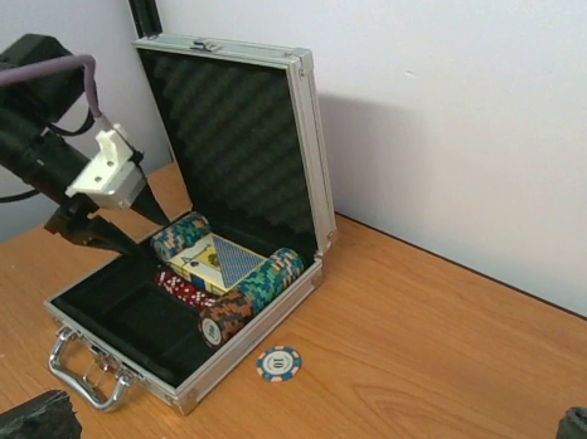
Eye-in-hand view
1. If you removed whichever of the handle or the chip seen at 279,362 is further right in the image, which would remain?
the handle
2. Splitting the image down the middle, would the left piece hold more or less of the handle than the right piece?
more
